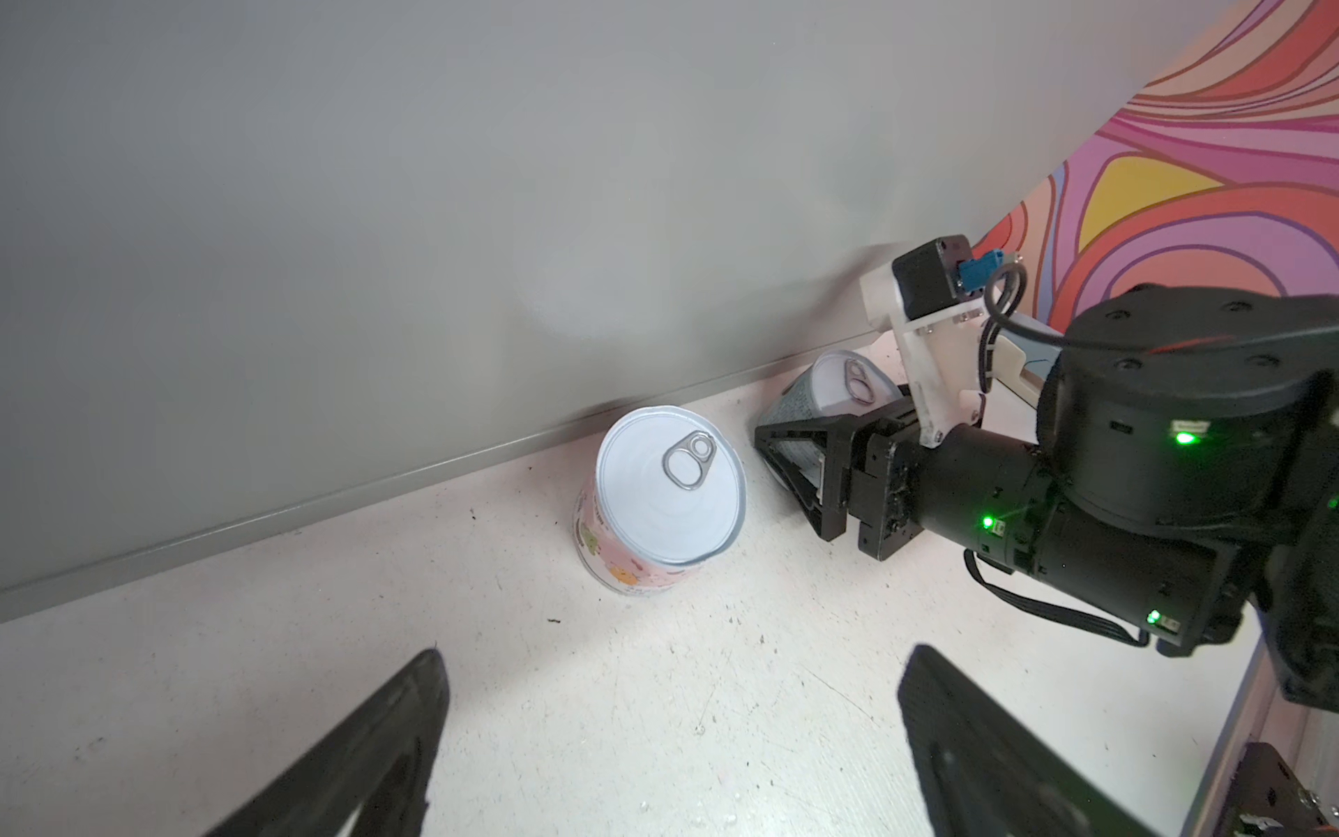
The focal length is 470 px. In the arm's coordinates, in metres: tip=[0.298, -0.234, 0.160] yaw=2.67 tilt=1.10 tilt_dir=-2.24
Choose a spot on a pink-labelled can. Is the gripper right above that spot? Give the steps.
Pink-labelled can: at (662, 501)
Where the gripper would land: (547, 719)
Error right in the image ≈ 0.030 m
Error up in the image ≈ 0.077 m
Image right, in the arm's axes = (cos(yaw), sin(yaw)) = (cos(2.67), sin(2.67)) = (-0.891, 0.454)
Image up, in the arm's axes = (-sin(yaw), cos(yaw)) = (-0.454, -0.891)
Move = error right · image right + error up · image up = 0.030 · (-0.891, 0.454) + 0.077 · (-0.454, -0.891) = (-0.062, -0.055) m
New position = tip + move = (0.298, -0.234) + (-0.062, -0.055) = (0.236, -0.289) m
Length of the move = √((-0.062)² + (-0.055)²) = 0.083 m
Lined up (within 0.02 m)? 0.083 ≥ 0.02, so no
